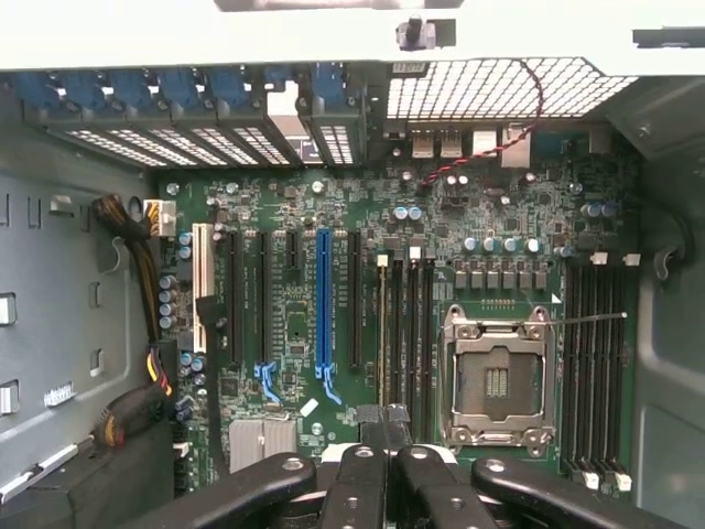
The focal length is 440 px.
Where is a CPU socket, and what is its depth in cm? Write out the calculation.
Pixel: (500, 405)
Edge pixels: (497, 320), (497, 445)
Size in pixels = 445 - 320 = 125 px
Real size ≈ 8.5 cm
Depth = focal length · real size / size in pixels = 440 · 8.5 / 125 = 29.9 cm
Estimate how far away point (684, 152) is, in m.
0.214
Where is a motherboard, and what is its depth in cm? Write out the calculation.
Pixel: (448, 302)
Edge pixels: (161, 309), (630, 314)
Size in pixels = √((630 - 161)² + (314 - 309)²) = 469 px
Real size ≈ 31.5 cm
Depth = focal length · real size / size in pixels = 440 · 31.5 / 469 = 29.6 cm
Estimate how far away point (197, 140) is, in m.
0.223
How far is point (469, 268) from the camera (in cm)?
29.0
